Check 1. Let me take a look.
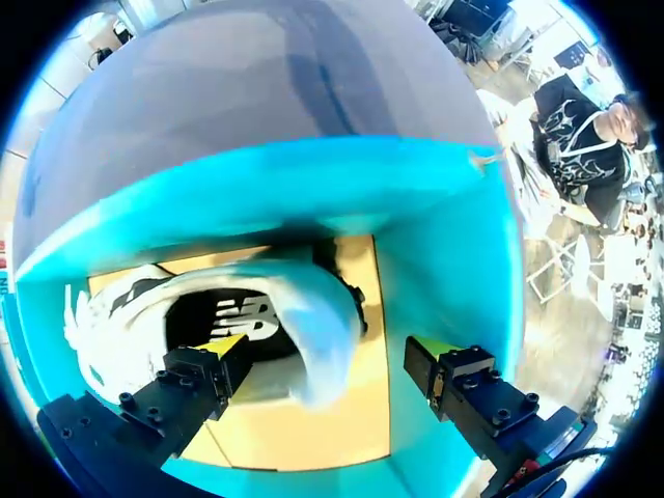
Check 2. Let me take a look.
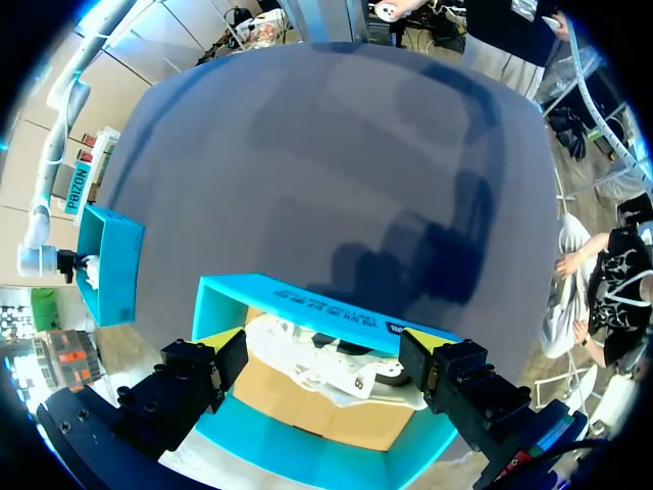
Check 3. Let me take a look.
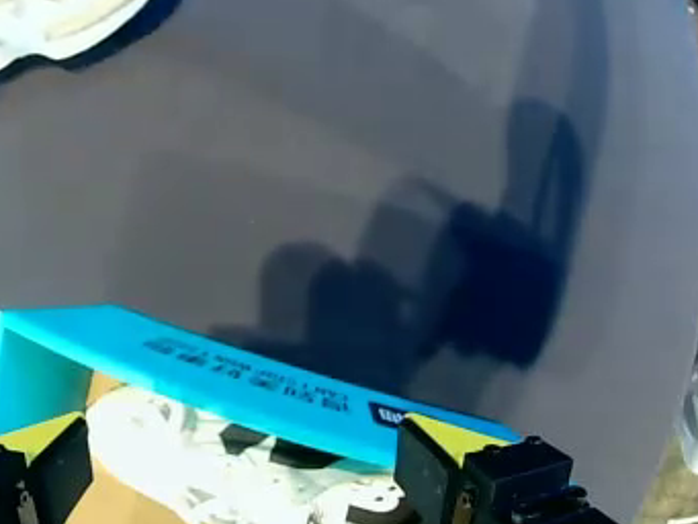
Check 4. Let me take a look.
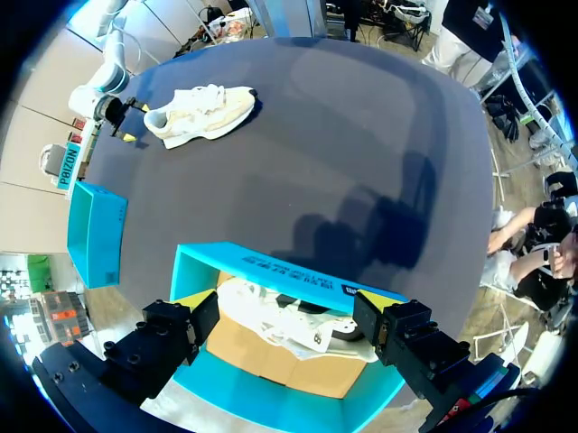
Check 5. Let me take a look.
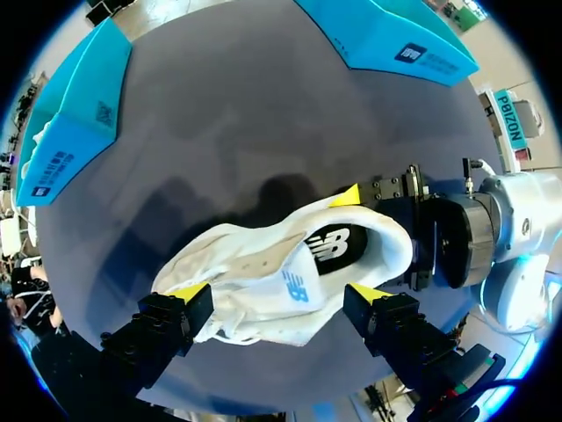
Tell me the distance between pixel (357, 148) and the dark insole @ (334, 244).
Roughly 13.9 centimeters in a straight line.
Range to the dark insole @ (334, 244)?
Looks like 19.0 centimeters.
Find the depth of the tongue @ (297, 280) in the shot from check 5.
The depth is 12.6 centimeters.
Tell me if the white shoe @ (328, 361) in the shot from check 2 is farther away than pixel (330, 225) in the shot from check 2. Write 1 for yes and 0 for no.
0
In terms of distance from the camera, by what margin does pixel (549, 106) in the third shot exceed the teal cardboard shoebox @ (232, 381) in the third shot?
Depth difference is 12.6 centimeters.
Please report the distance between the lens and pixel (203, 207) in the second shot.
Pixel (203, 207) in the second shot sits about 40.9 centimeters away.
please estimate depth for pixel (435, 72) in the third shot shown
Looks like 36.1 centimeters.
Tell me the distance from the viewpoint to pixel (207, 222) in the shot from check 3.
Somewhere near 34.3 centimeters.
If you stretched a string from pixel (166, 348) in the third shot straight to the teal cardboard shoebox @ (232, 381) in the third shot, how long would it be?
I get 5.6 centimeters.
